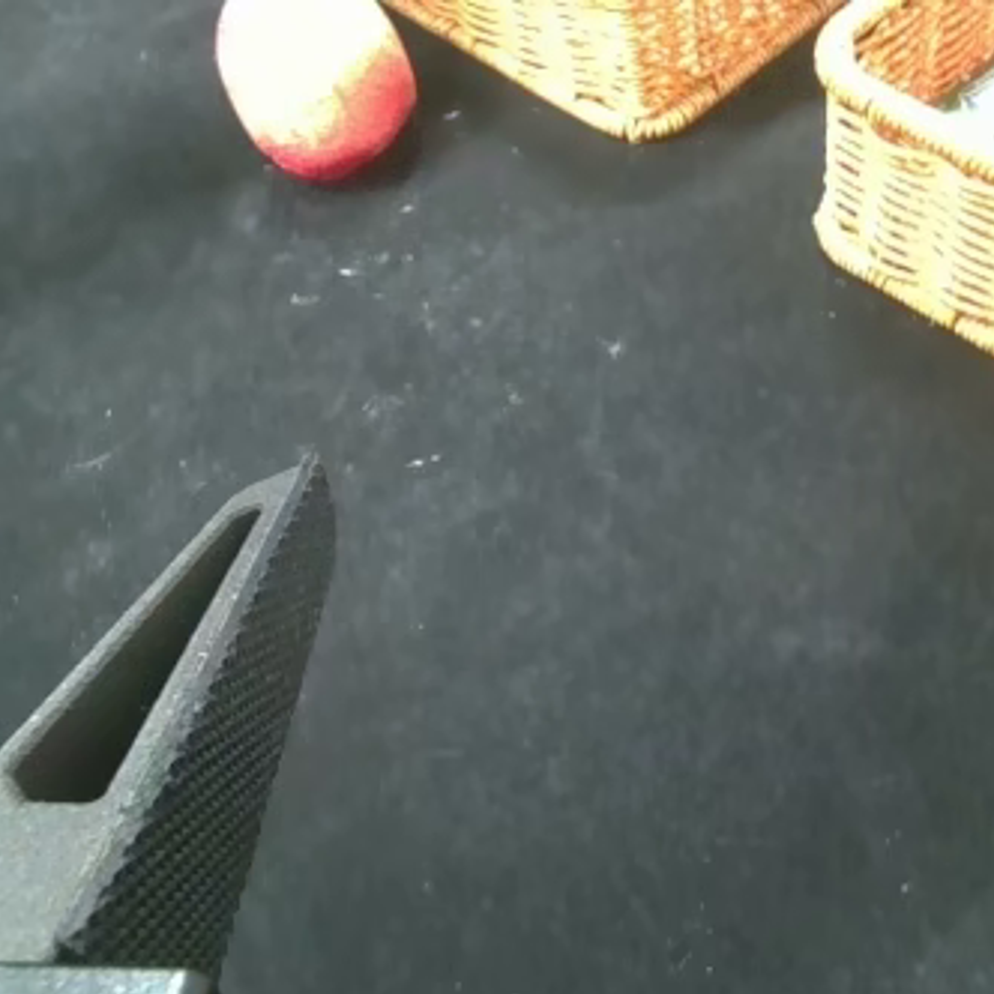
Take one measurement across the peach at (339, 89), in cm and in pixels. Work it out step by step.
Physical size ≈ 7.1 cm
Opposite edges: (226, 89), (417, 89)
Apparent size = 417 − 226 = 191 px
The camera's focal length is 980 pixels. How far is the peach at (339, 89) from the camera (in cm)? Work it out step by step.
Distance from the camera = focal length × physical size / apparent size = 980 × 7.1 / 191 = 36.4 cm
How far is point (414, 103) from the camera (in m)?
0.416
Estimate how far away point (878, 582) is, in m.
0.267
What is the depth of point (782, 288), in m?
0.326
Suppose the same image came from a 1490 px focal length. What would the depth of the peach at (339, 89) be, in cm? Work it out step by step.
Distance from the camera = focal length × physical size / apparent size = 1490 × 7.1 / 191 = 55.4 cm
